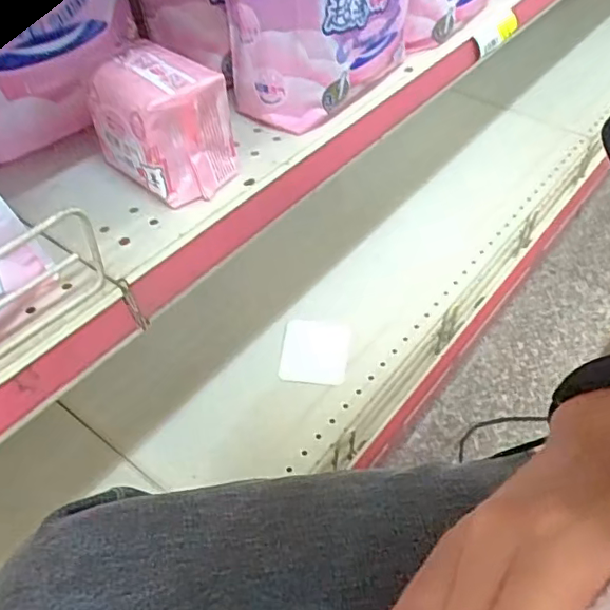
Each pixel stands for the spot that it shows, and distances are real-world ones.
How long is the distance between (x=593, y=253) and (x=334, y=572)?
950 mm

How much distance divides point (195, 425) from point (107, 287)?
325mm

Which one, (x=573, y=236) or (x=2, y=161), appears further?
(x=573, y=236)

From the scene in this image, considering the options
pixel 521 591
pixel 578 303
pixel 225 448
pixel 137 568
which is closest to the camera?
pixel 521 591

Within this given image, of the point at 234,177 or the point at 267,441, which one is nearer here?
the point at 234,177

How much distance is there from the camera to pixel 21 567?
294mm

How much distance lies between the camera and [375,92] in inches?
19.79

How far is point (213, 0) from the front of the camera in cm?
45.6

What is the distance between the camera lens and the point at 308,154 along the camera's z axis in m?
0.462

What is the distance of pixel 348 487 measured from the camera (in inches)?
14.21

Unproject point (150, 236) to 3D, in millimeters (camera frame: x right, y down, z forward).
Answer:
(-98, -43, 399)

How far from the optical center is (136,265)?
38.2 centimetres

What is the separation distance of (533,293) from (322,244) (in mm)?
413

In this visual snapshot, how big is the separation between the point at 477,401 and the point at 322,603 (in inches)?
25.46

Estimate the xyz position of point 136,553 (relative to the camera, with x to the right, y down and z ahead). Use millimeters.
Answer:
(-80, 118, 297)

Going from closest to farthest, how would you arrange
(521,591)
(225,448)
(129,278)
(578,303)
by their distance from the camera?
(521,591)
(129,278)
(225,448)
(578,303)

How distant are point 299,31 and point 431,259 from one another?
1.513 feet

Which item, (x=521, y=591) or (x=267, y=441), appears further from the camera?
(x=267, y=441)

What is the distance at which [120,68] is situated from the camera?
0.390 meters

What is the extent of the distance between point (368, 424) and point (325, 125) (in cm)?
34.0

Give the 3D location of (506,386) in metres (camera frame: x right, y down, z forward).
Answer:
(0.295, 0.120, 0.920)

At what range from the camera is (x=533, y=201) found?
91.5 cm

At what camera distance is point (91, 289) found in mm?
366
